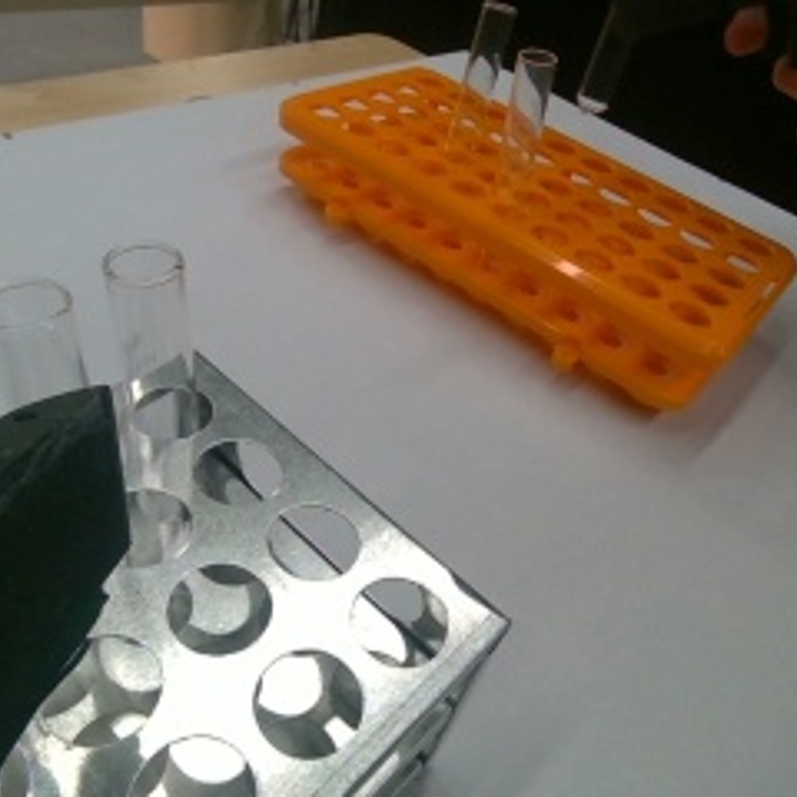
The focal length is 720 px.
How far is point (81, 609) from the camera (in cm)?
7.8
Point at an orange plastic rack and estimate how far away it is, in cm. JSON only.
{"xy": [606, 260], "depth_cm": 30.9}
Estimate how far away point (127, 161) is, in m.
0.384
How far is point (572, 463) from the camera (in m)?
0.285
